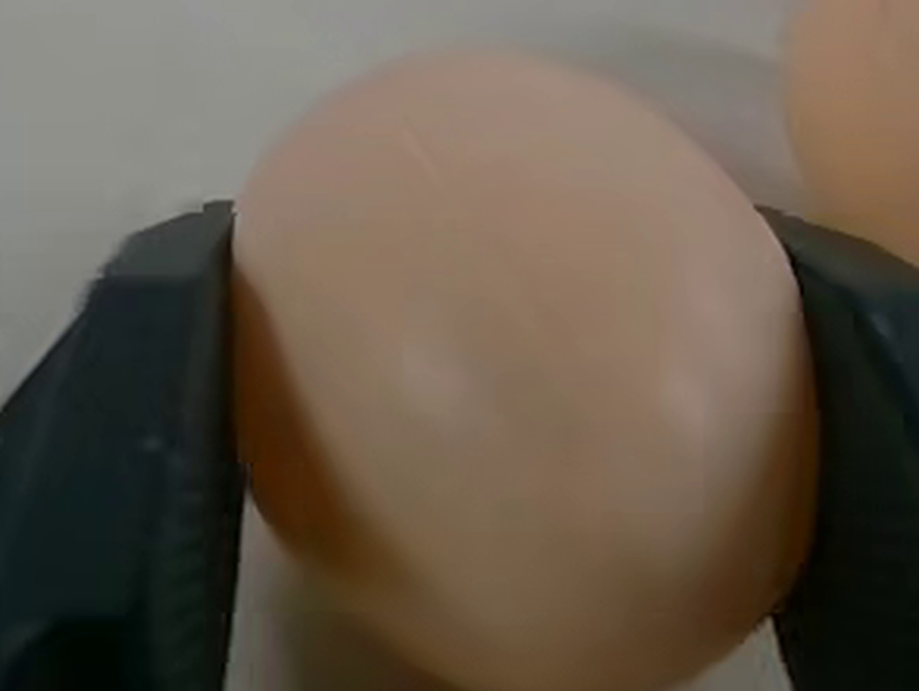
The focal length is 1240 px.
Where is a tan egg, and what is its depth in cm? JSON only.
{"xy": [523, 383], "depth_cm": 7.2}
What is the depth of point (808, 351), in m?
0.08
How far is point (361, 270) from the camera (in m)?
0.08
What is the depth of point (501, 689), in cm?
7.6
